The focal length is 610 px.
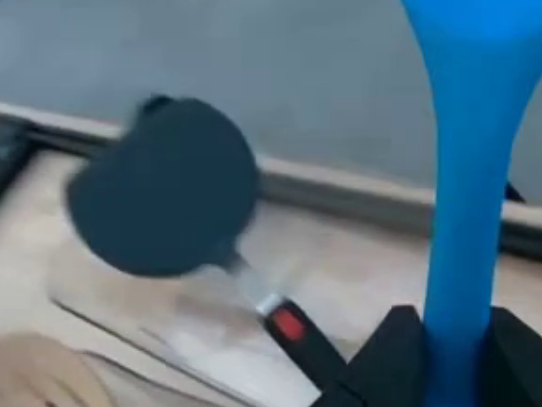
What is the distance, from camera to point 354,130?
5.693 ft

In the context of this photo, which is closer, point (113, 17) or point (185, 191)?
point (185, 191)

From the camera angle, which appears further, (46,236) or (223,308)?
(46,236)

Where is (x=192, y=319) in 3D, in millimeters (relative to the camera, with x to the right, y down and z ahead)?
(-59, 92, 499)

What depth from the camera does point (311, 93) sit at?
6.218ft

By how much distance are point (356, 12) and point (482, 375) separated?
207.8cm

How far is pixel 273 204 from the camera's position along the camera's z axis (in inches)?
20.90

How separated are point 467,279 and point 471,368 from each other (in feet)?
0.044

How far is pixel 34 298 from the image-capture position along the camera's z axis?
580 mm

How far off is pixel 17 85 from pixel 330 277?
7.663 ft

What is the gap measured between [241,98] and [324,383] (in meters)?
1.682

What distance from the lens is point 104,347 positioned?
0.518m

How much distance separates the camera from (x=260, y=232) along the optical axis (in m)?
0.520

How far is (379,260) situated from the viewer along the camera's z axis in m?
0.458

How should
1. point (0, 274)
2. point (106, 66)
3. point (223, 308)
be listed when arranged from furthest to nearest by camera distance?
point (106, 66)
point (0, 274)
point (223, 308)

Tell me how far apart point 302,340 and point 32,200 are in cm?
37.6

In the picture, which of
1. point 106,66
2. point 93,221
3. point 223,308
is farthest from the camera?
point 106,66

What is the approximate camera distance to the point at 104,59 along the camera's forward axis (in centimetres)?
242.6

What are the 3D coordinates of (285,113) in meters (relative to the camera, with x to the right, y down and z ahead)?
(0.051, -0.269, 1.884)

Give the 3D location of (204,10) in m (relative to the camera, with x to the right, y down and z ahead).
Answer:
(-0.231, -0.710, 2.371)

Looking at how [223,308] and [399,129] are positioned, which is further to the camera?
[399,129]

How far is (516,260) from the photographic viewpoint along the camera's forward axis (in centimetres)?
41.2

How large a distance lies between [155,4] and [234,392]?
7.532 feet
